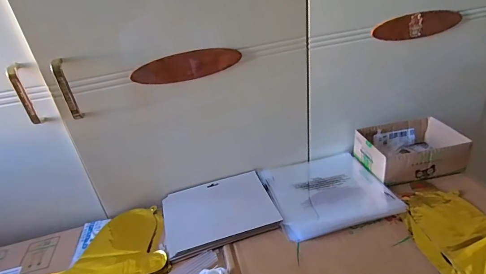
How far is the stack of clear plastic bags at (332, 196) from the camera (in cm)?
63.1
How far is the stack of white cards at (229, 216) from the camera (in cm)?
60.3
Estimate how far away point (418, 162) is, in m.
0.62
